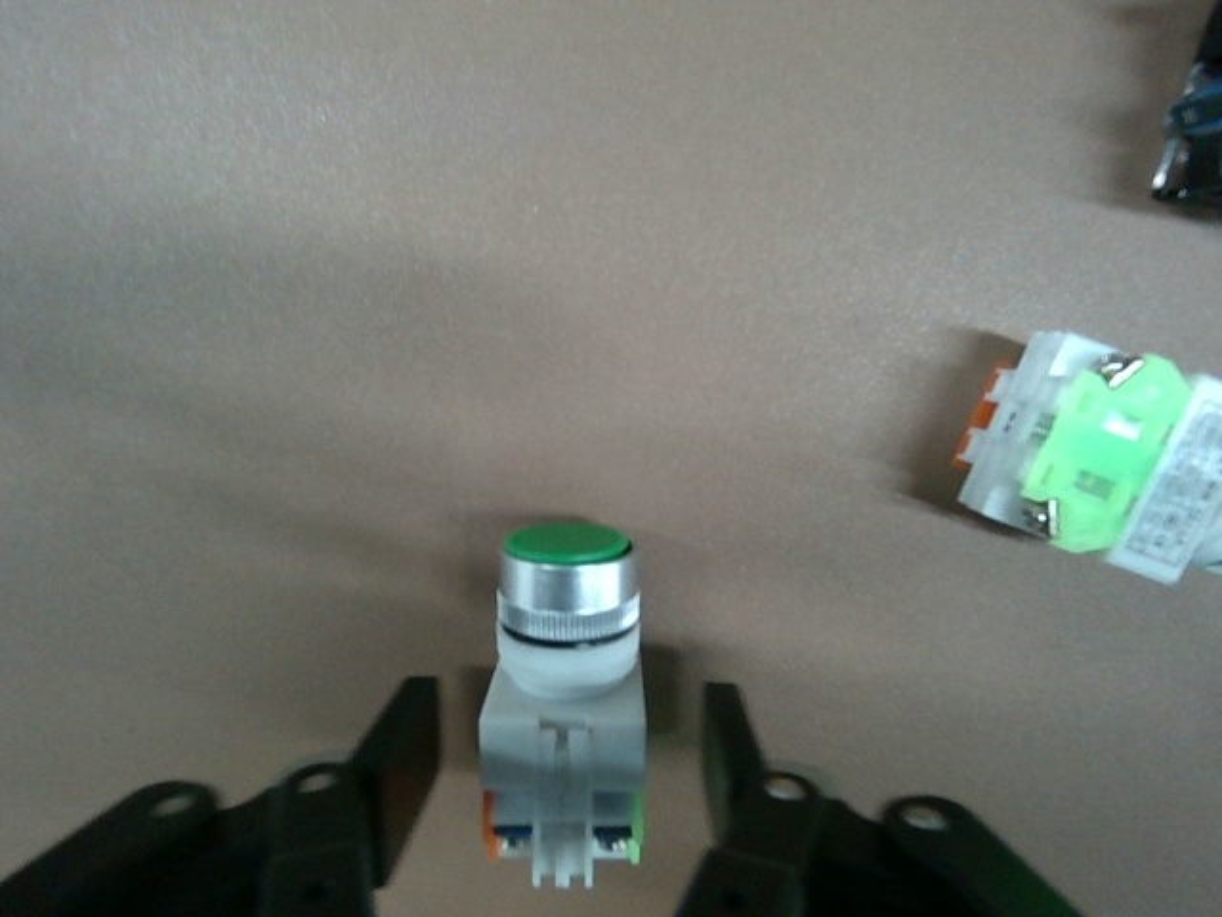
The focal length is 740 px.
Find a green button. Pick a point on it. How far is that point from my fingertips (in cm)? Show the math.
Where the fingertips would meet: at (570, 746), depth ≈ 16.4 cm
Green button: at (558, 543), depth ≈ 14.2 cm
Ahead = object depth − fingertip depth = 14.2 − 16.4 = -2.2 cm
Right of the fingertips ≈ -0.1 cm
Down from the fingertips ≈ -4.8 cm
Total distance = √(ahead² + right² + down²) = √((-2.2)² + (-0.1)² + (-4.8)²) = 5.3 cm
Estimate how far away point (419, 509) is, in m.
0.157
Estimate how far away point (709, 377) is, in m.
0.152
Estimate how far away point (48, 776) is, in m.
0.168
